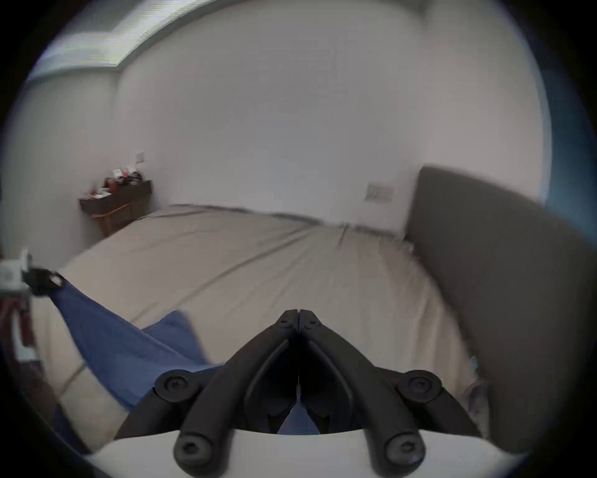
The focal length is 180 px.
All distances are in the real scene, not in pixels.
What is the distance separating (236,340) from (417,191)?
1229mm

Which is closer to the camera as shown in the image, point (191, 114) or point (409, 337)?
point (409, 337)

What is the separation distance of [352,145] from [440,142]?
0.632 m

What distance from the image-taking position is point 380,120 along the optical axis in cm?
85.3

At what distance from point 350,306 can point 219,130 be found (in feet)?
4.381

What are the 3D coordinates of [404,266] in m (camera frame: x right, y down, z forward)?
(0.544, 0.140, 0.803)

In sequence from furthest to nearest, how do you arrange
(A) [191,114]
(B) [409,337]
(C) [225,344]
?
(A) [191,114], (B) [409,337], (C) [225,344]

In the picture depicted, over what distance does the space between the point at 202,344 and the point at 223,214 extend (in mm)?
984

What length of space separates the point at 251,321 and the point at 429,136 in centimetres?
138.4

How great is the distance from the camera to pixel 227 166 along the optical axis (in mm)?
1151

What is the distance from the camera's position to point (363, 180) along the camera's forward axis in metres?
1.050

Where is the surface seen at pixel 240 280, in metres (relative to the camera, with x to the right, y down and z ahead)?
(-0.214, 0.153, 0.624)

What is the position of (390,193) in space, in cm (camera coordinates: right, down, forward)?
(61.0, -30.8, 105.0)

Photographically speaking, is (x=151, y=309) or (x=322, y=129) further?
(x=322, y=129)

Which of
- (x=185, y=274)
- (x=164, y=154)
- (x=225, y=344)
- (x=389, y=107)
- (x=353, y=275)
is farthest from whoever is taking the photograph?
(x=164, y=154)

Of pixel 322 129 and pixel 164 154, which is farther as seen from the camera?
pixel 164 154

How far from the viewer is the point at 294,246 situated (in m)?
0.897

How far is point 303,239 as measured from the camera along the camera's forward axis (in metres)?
0.965

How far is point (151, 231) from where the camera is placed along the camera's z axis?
0.868 m

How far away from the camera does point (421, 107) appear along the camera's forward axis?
2.418 ft

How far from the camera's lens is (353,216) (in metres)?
1.170

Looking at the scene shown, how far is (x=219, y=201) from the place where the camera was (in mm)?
1280

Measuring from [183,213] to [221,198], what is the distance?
323mm
